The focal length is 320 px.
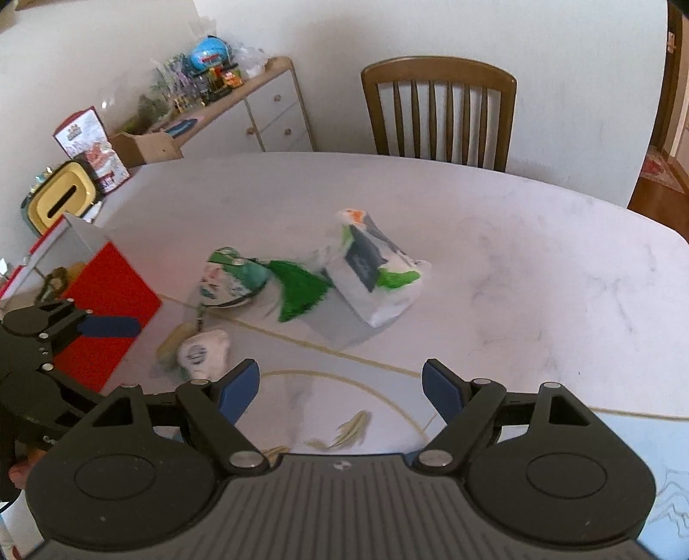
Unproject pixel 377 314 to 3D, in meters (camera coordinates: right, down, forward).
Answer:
(0.030, 0.021, 0.259)

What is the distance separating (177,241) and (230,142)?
1.595 feet

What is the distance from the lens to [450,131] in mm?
842

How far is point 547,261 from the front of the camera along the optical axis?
28.0 centimetres

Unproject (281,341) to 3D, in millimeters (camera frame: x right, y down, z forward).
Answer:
(-52, 47, 281)

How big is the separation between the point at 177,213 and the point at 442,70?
74.8 cm

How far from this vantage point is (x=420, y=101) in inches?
32.18

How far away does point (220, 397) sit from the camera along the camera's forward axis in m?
0.088

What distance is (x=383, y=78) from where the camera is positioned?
766 millimetres

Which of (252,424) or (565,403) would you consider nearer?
(565,403)

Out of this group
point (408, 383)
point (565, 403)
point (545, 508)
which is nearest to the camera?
point (545, 508)

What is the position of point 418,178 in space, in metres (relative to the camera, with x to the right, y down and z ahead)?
(0.100, -0.139, 0.389)

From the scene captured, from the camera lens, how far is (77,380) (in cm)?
24.6

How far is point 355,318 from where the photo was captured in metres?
0.282

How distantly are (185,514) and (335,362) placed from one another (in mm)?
223

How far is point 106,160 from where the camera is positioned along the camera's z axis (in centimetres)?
55.8

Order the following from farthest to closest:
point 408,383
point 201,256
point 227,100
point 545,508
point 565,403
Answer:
point 227,100, point 201,256, point 408,383, point 565,403, point 545,508

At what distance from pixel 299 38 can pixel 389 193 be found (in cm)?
85.8

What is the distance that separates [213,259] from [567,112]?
109.1cm

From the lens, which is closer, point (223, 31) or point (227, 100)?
point (227, 100)

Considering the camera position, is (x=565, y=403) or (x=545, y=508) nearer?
(x=545, y=508)

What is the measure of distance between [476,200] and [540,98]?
0.779 metres

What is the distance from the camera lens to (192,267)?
0.365 meters
